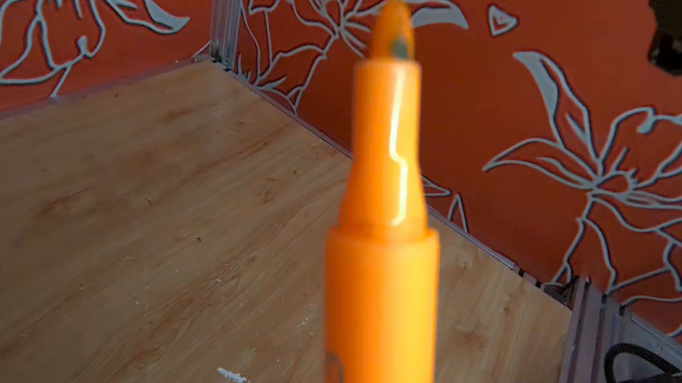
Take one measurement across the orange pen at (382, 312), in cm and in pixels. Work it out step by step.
Real size: about 1.5 cm
Edge pixels: (325, 311), (435, 313)
Size in the image = sqrt((435 - 325)^2 + (313 - 311)^2) = 110 px
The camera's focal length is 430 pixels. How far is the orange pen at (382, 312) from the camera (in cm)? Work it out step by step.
Depth = focal length * real size / size in the image = 430 * 1.5 / 110 = 5.9 cm
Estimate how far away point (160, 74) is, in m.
0.682
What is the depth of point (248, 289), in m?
0.473
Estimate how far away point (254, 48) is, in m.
0.798
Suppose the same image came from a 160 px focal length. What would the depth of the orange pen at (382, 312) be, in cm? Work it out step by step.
Depth = focal length * real size / size in the image = 160 * 1.5 / 110 = 2.2 cm
